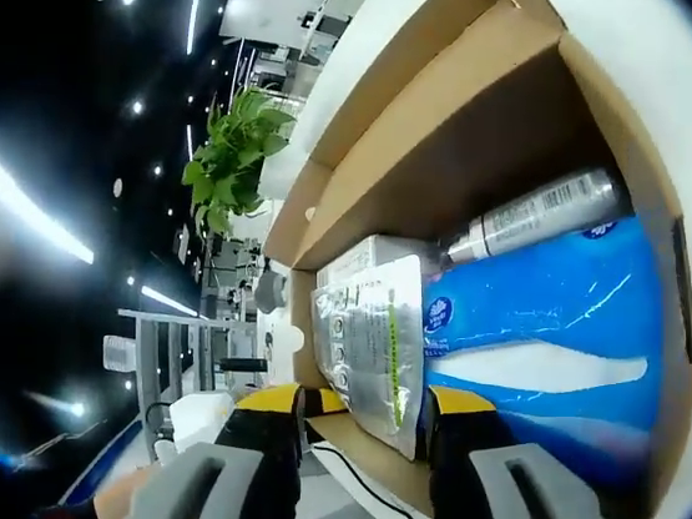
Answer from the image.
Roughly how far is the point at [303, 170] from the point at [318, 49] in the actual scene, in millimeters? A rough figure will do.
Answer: 4524 mm
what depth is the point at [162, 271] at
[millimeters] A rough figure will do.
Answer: 3752 mm
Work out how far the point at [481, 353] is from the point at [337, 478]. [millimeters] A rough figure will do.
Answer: 391 mm
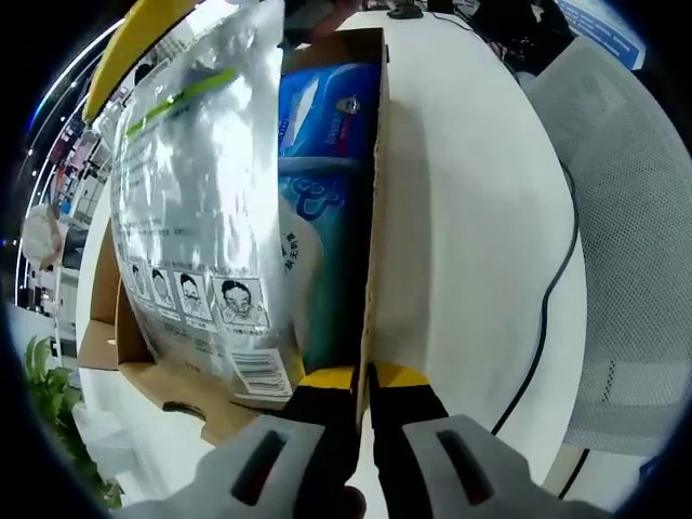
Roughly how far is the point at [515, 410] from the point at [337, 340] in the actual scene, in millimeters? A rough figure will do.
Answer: 141 mm
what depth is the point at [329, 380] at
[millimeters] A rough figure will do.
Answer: 84 mm
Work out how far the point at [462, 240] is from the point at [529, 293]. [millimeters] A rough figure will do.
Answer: 65 mm
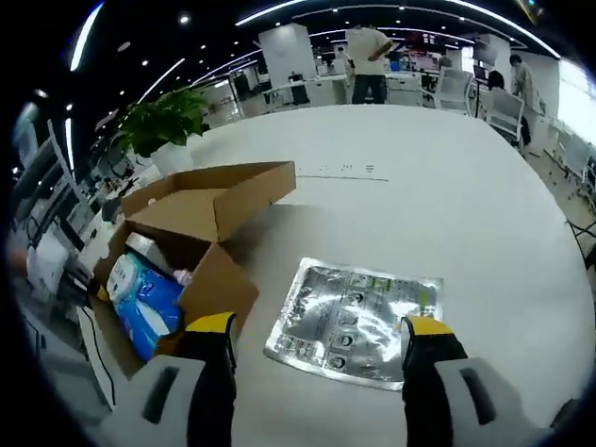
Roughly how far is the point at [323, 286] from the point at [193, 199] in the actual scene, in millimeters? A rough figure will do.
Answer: 240 mm
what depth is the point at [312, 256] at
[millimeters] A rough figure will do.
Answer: 227 mm
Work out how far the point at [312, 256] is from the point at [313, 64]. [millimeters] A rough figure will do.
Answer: 5554 mm
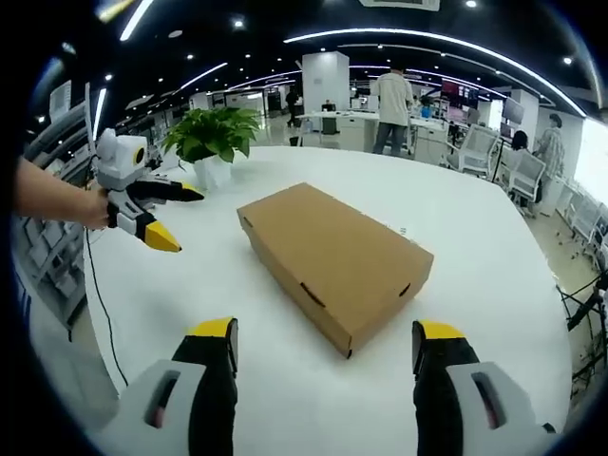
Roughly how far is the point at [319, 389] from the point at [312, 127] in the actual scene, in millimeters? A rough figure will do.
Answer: 5292 mm
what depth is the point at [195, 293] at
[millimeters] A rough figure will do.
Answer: 299 mm
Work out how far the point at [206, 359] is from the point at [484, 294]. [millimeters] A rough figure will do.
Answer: 405 mm
